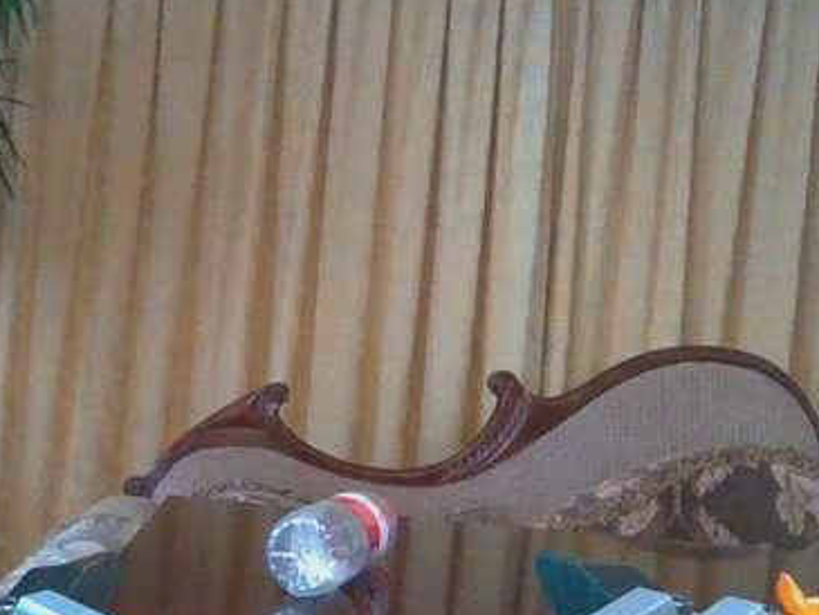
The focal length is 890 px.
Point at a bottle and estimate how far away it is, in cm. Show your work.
Position in the image: (333, 537)
Edges: (313, 504), (350, 578)
Apparent size = sqrt((350 - 313)^2 + (578 - 504)^2) = 83 px
Actual size ≈ 6.3 cm
Distance = focal length * actual size / apparent size = 890 * 6.3 / 83 = 67.6 cm
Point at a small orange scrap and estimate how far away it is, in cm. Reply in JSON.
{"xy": [806, 611], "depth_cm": 67.1}
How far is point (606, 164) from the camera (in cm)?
269.1
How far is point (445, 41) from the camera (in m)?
2.668
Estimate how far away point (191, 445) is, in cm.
212.4
